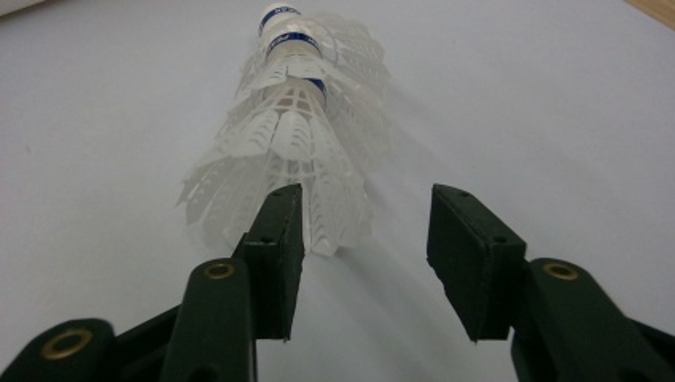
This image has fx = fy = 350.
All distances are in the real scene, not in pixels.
Input: Please estimate how far the spot at [360, 296] lies from the spot at [126, 102]. Tell me briefly.
Output: approx 145 millimetres
Input: In terms of distance to the camera, which is greater: the spot at [360, 296] or the spot at [126, 102]? Answer in a sentence.
Output: The spot at [126, 102] lies farther out.
Input: At what distance from the camera does the spot at [317, 323] appear? Answer in a sentence.
Output: It's roughly 128 millimetres from the lens.
Input: Could you tell me how far apart the spot at [320, 201] and the spot at [527, 253] really are? Answer in a sentence.
Output: That's roughly 97 millimetres.
Input: quick check: the spot at [593, 231] or the spot at [320, 201] closer to cam? Tell me briefly.
Output: Going with the spot at [320, 201].
